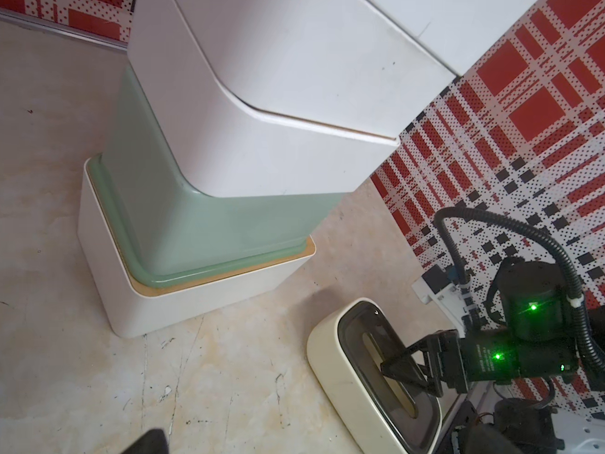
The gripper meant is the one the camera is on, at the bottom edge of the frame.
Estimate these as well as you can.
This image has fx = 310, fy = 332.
### Left or right: where is the white bottom box at [139, 314] relative to the jaws?
left

### how far do I still have to push forward to be even with the white bottom box at [139, 314]
(Unit: centimetres) Just the number.
15.5

